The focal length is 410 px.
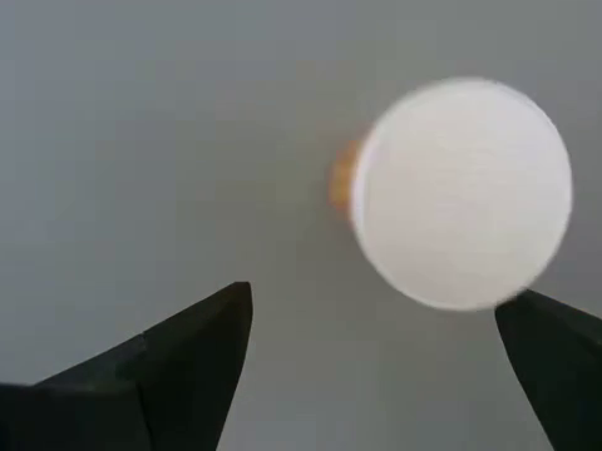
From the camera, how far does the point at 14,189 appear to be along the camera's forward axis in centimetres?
13.1

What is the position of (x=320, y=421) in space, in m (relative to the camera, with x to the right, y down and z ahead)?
(0.007, 0.074, 0.151)

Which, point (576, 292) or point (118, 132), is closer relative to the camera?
point (118, 132)

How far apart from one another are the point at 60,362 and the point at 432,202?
133mm

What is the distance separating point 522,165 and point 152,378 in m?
0.07

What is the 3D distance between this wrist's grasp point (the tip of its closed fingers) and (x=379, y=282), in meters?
0.04

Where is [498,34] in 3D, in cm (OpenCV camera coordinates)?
(6.8, -6.6, 13.4)

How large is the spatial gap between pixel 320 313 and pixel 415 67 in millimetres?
91

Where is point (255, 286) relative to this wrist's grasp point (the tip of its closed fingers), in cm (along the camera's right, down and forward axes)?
(-3.6, 0.1, 3.3)

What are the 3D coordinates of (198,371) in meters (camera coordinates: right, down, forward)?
(-0.019, 0.027, 0.076)

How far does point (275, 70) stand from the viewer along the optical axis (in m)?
0.13

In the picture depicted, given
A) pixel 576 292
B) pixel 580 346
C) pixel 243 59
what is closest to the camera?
pixel 580 346

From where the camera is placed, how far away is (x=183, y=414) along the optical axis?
0.07 metres

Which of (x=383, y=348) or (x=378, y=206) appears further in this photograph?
(x=383, y=348)

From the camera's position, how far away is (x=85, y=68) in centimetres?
12.7

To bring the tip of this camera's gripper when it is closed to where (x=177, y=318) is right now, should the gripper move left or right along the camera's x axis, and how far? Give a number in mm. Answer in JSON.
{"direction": "left", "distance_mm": 45}

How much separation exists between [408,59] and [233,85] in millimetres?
58

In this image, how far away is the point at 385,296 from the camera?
0.15 meters

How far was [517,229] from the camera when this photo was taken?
7.2 cm

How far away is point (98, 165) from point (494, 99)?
0.379 feet

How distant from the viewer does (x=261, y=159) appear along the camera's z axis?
13.5 cm

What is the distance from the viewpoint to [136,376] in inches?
2.43

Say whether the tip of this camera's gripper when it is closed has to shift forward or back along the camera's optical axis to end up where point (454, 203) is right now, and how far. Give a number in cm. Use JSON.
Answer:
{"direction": "back", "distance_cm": 3.7}

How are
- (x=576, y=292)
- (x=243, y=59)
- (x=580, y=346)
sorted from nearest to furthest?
1. (x=580, y=346)
2. (x=243, y=59)
3. (x=576, y=292)

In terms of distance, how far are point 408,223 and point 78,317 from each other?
118 mm

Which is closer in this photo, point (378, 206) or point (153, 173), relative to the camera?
point (378, 206)

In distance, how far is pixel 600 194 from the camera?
0.481ft
